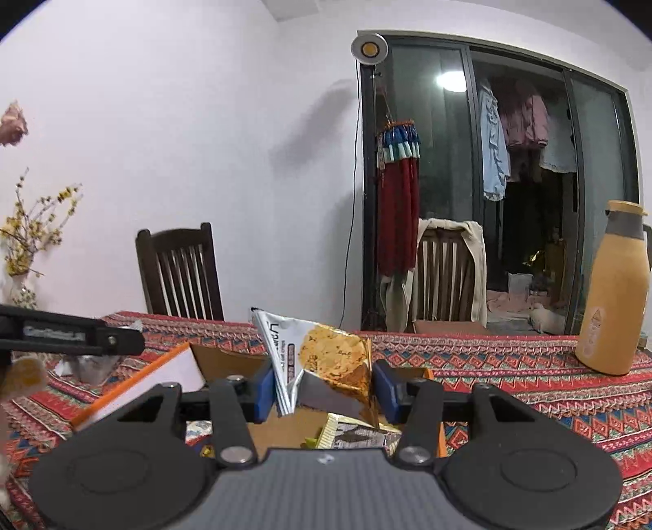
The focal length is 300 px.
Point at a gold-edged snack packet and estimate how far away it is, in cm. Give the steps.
Location: (322, 365)
Opposite edges: (310, 407), (319, 323)
Apparent size = √((319 - 310)² + (407 - 323)²) = 84 px
Real size ≈ 3.9 cm
Depth = focal length · real size / apparent size = 300 · 3.9 / 84 = 13.9 cm
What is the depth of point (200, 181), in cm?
111.5
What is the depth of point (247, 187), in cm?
152.8
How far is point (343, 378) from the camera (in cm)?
12.2
